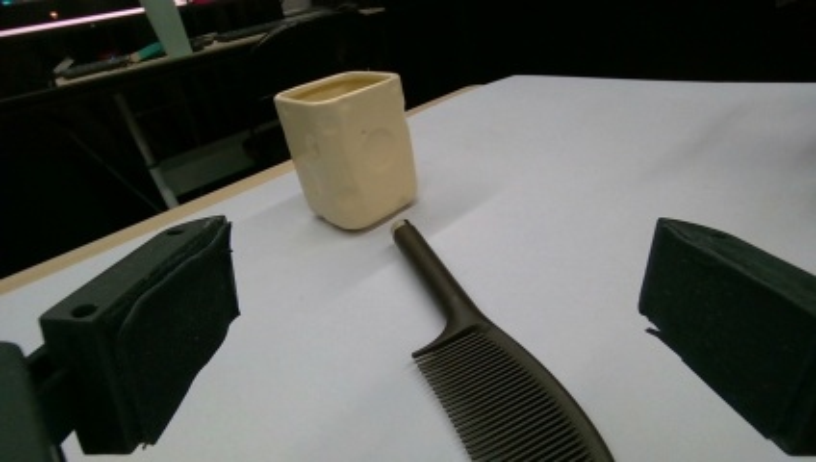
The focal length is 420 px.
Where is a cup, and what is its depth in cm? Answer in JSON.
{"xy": [341, 112], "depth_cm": 29.1}
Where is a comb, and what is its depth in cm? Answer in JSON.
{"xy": [520, 420], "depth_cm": 17.4}
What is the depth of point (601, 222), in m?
0.303
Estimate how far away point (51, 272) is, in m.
0.370
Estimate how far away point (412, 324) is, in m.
0.245
